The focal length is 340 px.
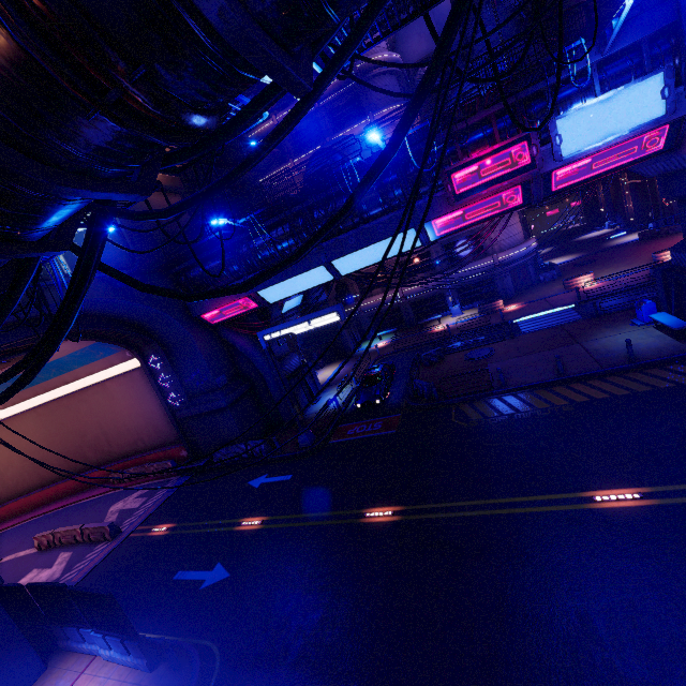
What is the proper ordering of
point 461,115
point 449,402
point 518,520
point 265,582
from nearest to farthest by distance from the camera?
point 518,520 → point 265,582 → point 461,115 → point 449,402

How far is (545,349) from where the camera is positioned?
67.2 feet

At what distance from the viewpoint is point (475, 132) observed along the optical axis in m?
14.5

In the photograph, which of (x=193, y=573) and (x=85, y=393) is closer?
(x=193, y=573)

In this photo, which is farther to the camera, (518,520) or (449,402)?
(449,402)

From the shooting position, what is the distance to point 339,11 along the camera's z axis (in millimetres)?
2270

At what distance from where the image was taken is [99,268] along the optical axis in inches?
193

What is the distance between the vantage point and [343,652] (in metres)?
8.80

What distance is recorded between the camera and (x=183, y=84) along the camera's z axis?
2.39 meters

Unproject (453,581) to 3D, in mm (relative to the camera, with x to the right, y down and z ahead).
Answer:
(3065, 6589, 9477)

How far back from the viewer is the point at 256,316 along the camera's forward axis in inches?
965

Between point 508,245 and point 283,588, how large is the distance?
3374cm

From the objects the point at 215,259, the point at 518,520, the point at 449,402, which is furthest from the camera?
the point at 215,259

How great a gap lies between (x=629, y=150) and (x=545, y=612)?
52.7ft

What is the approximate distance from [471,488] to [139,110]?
13660 mm

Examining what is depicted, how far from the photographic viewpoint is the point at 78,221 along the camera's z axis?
4336 mm

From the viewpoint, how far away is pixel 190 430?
79.9ft

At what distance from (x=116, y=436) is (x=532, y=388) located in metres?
29.6

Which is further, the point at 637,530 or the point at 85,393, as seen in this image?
the point at 85,393

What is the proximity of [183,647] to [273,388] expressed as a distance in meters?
14.6

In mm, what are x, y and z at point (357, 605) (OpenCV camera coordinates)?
(417, 7545, 9875)

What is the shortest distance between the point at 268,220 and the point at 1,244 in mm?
15451

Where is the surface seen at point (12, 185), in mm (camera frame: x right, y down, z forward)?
(-2809, -1334, 2914)
